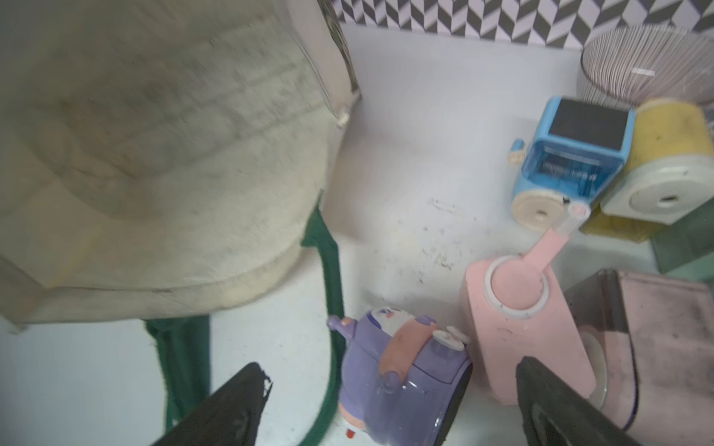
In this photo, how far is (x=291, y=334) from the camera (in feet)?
0.729

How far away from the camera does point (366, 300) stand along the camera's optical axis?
0.747 feet

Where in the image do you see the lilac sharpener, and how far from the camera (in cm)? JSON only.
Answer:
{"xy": [402, 370], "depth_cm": 12.8}

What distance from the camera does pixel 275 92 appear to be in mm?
289

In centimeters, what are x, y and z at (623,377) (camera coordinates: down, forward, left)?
(7.6, 12.7, -14.0)

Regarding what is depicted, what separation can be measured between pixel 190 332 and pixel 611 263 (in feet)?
1.238

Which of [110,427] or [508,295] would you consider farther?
[110,427]

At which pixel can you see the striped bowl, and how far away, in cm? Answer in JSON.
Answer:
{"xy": [641, 65], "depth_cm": 25.4}

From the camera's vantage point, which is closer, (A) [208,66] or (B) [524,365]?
(B) [524,365]

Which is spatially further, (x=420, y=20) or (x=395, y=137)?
(x=420, y=20)

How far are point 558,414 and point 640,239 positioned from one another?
9.12 inches

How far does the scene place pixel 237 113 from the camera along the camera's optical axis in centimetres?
29.6

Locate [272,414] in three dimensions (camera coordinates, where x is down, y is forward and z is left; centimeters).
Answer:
(14.1, 19.8, 6.7)

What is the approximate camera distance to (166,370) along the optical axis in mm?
223

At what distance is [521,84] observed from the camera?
0.332 meters

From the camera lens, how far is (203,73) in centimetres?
27.6

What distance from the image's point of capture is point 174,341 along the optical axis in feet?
0.764

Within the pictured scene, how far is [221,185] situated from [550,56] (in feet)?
1.564

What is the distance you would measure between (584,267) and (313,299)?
0.774 feet
